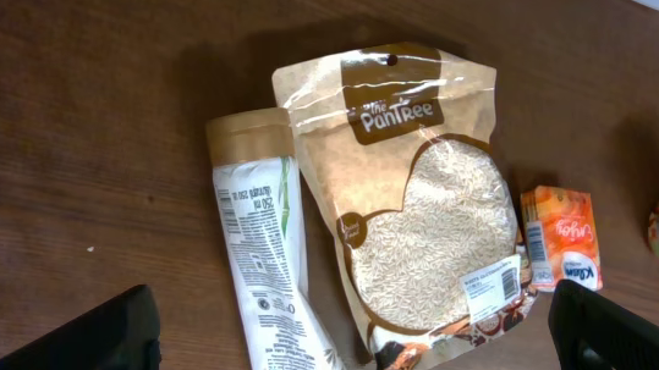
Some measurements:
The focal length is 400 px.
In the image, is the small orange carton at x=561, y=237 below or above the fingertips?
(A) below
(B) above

B

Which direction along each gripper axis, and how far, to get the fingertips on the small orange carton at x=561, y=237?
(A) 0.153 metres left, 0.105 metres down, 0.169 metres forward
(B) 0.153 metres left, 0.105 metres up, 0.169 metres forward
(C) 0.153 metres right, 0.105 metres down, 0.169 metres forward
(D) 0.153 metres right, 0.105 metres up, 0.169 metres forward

C

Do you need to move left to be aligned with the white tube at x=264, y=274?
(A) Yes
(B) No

A

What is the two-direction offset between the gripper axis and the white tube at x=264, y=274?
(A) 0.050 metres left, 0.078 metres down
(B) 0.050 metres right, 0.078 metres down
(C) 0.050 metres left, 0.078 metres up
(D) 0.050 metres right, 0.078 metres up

A

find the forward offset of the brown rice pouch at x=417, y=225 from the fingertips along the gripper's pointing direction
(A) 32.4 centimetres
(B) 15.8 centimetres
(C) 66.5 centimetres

B

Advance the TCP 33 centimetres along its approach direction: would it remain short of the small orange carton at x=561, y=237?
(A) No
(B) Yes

A

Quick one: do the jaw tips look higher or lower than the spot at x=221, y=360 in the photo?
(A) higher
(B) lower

A

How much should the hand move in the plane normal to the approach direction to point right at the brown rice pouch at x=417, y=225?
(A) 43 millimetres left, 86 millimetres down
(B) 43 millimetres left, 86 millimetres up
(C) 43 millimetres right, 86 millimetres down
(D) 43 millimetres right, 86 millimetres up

C

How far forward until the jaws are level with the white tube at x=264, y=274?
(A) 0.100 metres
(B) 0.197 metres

A

